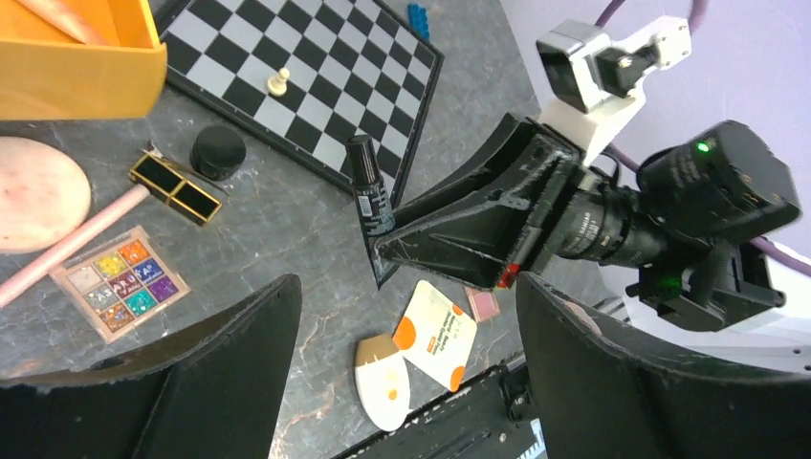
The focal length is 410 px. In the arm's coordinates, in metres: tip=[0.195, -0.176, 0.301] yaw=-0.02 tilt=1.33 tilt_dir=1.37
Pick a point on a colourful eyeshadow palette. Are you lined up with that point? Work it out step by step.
Colourful eyeshadow palette: pixel (122, 286)
Where the gripper would land if lowered vertically: (218, 352)
Gap right in the picture ≈ -0.083 m
Gap up in the picture ≈ 0.046 m
Picture right, in the arm's axes = (cos(yaw), sin(yaw)) = (cos(-0.02), sin(-0.02)) = (1.000, -0.020)
Picture up, in the arm's axes = (-sin(yaw), cos(yaw)) = (0.020, 1.000)
Move = gap right × picture right + gap up × picture up = -0.083 × (1.000, -0.020) + 0.046 × (0.020, 1.000) = (-0.082, 0.048) m
Goal = tip + move = (0.195, -0.176) + (-0.082, 0.048) = (0.113, -0.128) m
Distance to move = √((-0.082)² + 0.048²) = 0.095 m
Lined up (within 0.02 m)? 0.095 ≥ 0.02, so no
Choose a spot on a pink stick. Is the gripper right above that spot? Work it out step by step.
Pink stick: pixel (66, 248)
Where the gripper would land if lowered vertically: (218, 352)
Gap right in the picture ≈ -0.124 m
Gap up in the picture ≈ 0.070 m
Picture right, in the arm's axes = (cos(yaw), sin(yaw)) = (cos(-0.02), sin(-0.02)) = (1.000, -0.020)
Picture up, in the arm's axes = (-sin(yaw), cos(yaw)) = (0.020, 1.000)
Move = gap right × picture right + gap up × picture up = -0.124 × (1.000, -0.020) + 0.070 × (0.020, 1.000) = (-0.123, 0.072) m
Goal = tip + move = (0.195, -0.176) + (-0.123, 0.072) = (0.072, -0.104) m
Distance to move = √((-0.123)² + 0.072²) = 0.143 m
Lined up (within 0.02 m)? 0.143 ≥ 0.02, so no
